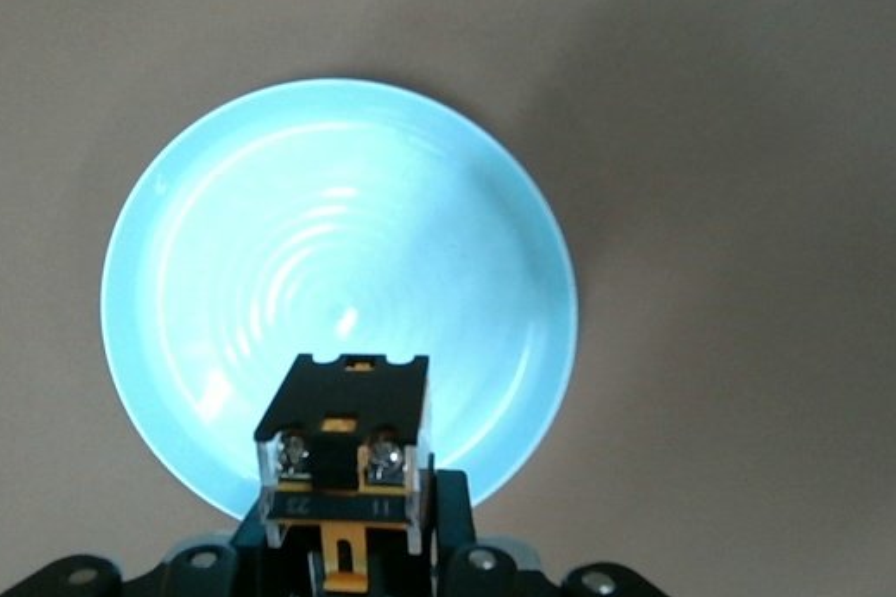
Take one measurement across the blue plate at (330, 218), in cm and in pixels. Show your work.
True size ≈ 18.3 cm
Opposite edges: (103, 308), (572, 281)
Size in pixels = √((572 − 103)² + (308 − 281)²) = 470 px
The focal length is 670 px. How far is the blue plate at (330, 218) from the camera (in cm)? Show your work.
Distance from the camera = focal length × true size ÷ size in pixels = 670 × 18.3 ÷ 470 = 26.1 cm
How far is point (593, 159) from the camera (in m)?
0.263
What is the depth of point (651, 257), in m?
0.269
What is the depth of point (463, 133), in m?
0.249
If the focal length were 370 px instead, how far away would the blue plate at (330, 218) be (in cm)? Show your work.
Distance from the camera = focal length × true size ÷ size in pixels = 370 × 18.3 ÷ 470 = 14.4 cm
